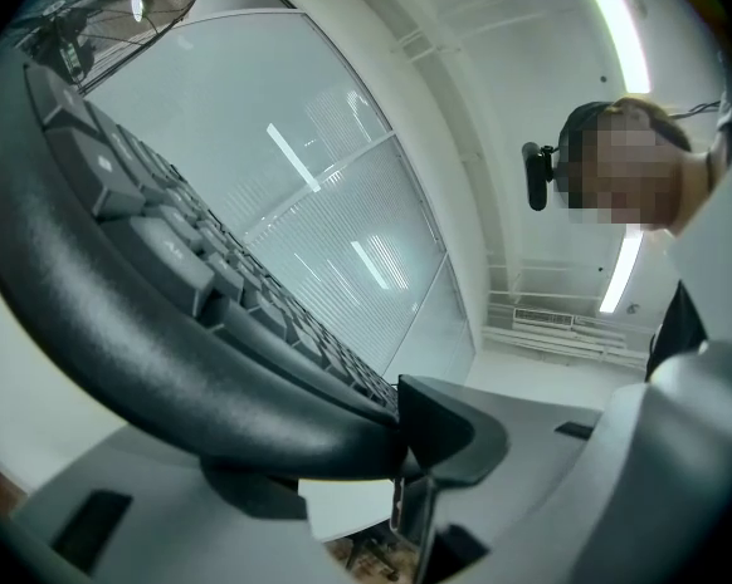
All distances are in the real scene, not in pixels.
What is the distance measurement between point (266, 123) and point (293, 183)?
0.287 metres

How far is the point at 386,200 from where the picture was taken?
3.577 feet

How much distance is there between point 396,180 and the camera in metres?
1.149

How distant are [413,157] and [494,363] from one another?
131.13 inches

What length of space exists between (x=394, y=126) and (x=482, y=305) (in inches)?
107.80

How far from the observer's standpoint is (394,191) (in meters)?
1.133

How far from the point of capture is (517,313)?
248.7 centimetres

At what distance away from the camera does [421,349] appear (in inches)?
60.79

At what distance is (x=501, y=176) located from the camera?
5.418 ft

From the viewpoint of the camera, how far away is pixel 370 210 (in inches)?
39.34

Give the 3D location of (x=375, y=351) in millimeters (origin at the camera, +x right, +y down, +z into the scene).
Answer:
(59, 356, 1125)

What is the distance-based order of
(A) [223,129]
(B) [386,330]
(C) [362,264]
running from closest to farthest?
(A) [223,129] → (C) [362,264] → (B) [386,330]

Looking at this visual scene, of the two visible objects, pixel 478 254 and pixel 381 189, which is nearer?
pixel 381 189

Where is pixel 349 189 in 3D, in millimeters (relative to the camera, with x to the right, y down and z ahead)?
(-81, -519, 881)

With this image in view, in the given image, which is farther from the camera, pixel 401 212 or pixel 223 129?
pixel 401 212

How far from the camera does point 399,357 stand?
1315mm

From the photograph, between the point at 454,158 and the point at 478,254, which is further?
the point at 478,254

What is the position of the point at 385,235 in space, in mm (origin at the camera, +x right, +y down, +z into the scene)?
(118, -336, 1104)

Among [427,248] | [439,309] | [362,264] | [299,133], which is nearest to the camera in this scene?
[299,133]

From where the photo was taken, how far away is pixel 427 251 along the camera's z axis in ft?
4.795

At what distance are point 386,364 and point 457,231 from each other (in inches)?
58.34

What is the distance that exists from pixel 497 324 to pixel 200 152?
4.180 metres

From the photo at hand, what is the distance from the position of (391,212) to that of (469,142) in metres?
1.634
